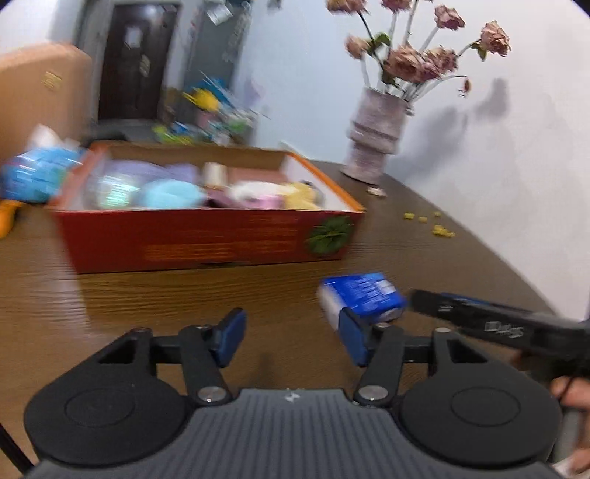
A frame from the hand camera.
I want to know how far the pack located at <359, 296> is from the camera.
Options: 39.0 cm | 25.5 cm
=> 25.5 cm
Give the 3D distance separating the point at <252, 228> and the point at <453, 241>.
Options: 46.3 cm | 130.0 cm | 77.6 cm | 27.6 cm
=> 46.3 cm
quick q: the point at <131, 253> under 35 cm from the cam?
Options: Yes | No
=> Yes
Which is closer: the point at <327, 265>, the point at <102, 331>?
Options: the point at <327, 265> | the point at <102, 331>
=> the point at <102, 331>
